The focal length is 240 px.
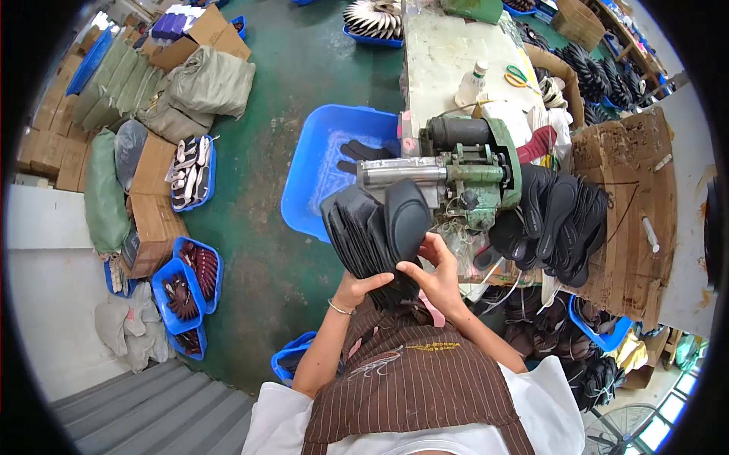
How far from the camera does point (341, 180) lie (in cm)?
107.6

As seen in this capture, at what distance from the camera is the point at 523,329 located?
1.087 meters

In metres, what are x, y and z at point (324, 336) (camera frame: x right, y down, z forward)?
(-0.070, 0.174, 0.366)

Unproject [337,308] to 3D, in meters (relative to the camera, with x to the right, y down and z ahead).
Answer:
(-0.045, 0.120, 0.366)

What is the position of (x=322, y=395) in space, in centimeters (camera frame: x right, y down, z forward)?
(-5.4, 20.4, 24.1)

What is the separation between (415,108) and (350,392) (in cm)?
81.5

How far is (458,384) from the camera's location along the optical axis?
0.707 feet

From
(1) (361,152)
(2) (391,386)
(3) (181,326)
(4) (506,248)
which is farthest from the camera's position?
(3) (181,326)

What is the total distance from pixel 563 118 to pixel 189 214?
238.6 cm

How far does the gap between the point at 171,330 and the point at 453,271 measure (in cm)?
194.1

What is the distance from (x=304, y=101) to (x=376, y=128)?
2.809 ft

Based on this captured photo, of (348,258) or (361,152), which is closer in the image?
(348,258)

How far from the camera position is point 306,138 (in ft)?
3.121

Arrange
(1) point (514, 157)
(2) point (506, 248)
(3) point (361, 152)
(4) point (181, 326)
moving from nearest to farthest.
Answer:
(1) point (514, 157), (2) point (506, 248), (3) point (361, 152), (4) point (181, 326)

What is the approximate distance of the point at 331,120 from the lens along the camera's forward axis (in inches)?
38.42

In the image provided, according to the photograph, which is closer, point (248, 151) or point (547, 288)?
point (547, 288)

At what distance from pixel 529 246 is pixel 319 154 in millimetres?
943

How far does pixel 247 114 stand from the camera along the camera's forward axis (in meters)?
1.531

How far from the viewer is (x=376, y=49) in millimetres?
1334

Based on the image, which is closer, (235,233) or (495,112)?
(495,112)

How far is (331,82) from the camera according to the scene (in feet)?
4.769

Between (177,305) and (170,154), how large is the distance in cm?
120.1

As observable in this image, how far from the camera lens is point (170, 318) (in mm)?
1269
